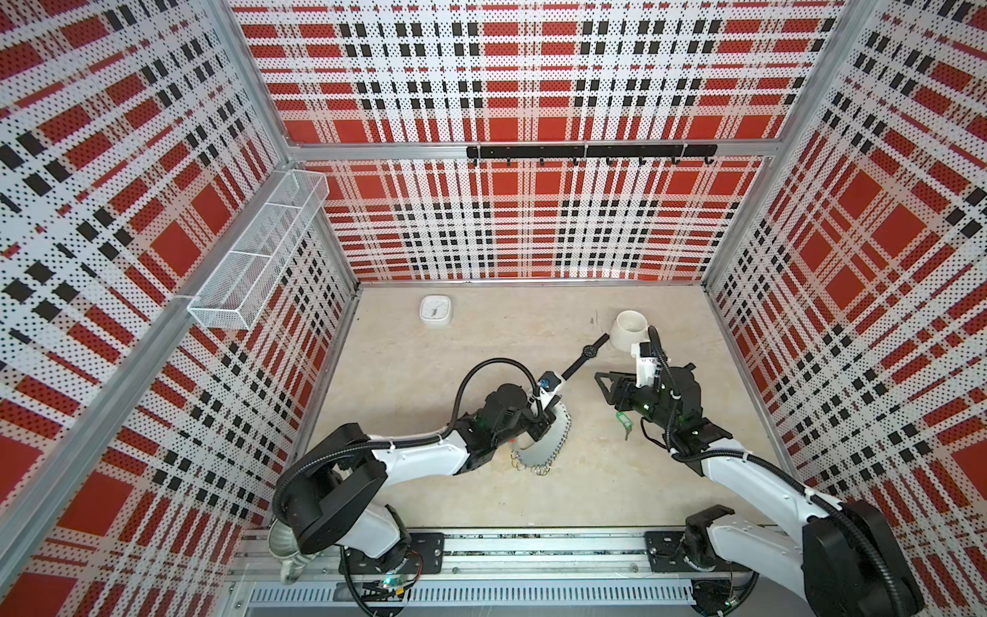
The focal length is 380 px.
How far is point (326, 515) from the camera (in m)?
0.426
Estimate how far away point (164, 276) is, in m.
0.616
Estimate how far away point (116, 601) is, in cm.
53.2
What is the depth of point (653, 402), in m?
0.727
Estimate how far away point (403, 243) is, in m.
1.183
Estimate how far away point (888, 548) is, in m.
0.414
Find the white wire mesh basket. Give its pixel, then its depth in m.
(228, 299), 0.690 m
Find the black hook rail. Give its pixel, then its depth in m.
(577, 152), 0.920 m
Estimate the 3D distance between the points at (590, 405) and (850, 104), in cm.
83.8
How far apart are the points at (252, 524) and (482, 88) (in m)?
1.067
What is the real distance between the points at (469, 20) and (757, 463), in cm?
92.8
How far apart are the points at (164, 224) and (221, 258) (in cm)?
9.3
